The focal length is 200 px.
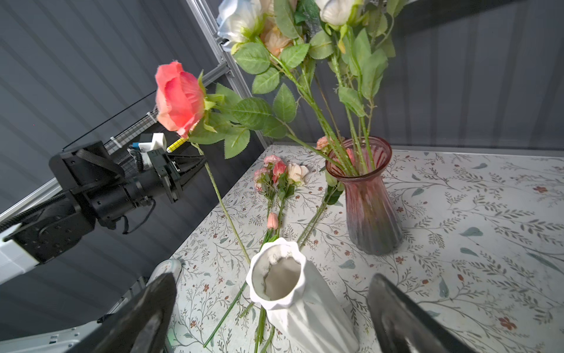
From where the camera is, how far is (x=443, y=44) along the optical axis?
15.97 inches

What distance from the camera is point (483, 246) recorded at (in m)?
0.337

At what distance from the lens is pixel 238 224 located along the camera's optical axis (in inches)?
26.02

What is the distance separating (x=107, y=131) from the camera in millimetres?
588

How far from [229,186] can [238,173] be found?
0.231 feet

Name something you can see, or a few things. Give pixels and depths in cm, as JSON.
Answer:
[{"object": "white ribbed vase", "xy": [284, 274], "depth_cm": 24.4}, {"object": "tall peach-pink rose", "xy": [179, 99], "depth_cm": 21.7}]

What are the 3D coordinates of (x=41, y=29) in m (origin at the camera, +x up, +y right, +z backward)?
(0.327, -0.566, -0.484)

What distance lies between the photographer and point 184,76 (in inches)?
8.87

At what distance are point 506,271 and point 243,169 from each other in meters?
0.827

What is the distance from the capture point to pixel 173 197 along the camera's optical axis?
40.7cm

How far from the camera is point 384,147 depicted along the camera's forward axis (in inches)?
12.06

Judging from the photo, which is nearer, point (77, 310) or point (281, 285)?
point (281, 285)

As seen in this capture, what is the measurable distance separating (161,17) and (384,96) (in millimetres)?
739

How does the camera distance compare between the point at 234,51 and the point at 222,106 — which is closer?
the point at 222,106

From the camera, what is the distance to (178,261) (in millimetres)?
636

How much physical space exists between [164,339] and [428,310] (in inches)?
15.71

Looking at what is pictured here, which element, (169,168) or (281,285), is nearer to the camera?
(281,285)

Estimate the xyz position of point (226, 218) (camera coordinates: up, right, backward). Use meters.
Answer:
(-0.156, -0.164, -0.713)
